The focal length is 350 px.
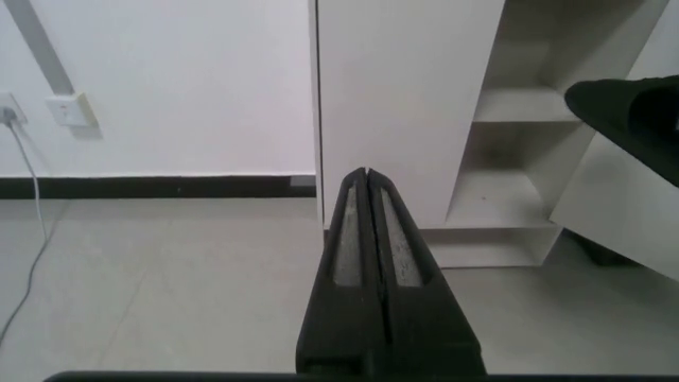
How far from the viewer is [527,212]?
2.095 ft

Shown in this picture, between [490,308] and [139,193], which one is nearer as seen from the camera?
[490,308]

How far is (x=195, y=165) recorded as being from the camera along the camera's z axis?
78.5 centimetres

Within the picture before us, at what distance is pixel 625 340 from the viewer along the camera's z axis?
60.6 cm

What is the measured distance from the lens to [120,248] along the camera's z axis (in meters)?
0.727

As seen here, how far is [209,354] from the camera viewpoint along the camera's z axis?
1.881ft

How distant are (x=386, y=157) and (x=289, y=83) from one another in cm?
28.8

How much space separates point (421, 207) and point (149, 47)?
583 millimetres

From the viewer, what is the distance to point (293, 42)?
0.639 meters

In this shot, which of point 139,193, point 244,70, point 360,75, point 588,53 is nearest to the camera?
point 360,75

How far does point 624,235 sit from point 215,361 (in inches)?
27.85

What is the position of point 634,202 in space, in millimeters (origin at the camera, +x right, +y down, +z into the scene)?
(461, 8, 521)

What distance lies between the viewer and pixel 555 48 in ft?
2.029

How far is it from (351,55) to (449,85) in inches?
5.43

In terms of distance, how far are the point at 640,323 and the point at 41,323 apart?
1.098 meters

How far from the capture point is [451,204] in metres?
0.660

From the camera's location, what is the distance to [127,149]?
0.757 meters

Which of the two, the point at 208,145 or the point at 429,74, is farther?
the point at 208,145

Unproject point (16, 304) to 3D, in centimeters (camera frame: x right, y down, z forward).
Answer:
(-60.2, 20.2, 63.8)

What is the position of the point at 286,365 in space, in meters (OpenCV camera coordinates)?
(-0.082, 0.277, 0.561)

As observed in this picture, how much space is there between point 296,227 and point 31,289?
1.729 feet

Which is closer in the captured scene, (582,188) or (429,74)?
(429,74)

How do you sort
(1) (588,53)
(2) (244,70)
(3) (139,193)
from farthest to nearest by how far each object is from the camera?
(3) (139,193), (2) (244,70), (1) (588,53)
